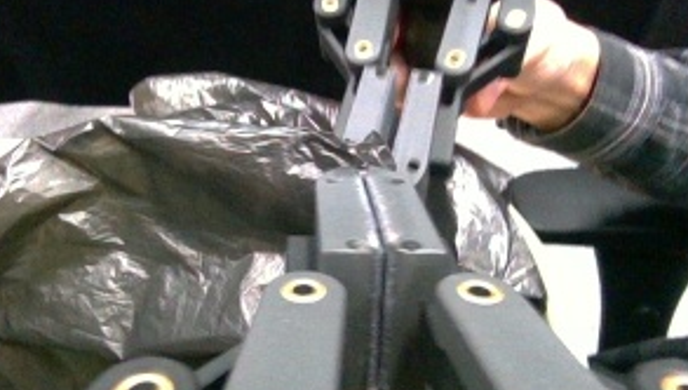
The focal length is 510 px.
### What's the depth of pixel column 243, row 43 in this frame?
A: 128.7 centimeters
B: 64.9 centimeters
A

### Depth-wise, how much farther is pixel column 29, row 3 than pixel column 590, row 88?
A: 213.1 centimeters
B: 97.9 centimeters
B

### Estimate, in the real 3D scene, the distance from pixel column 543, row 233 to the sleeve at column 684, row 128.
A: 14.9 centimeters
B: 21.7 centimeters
A

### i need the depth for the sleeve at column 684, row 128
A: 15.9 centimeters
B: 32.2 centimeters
B

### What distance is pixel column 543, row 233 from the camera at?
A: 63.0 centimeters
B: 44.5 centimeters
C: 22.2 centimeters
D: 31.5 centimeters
B

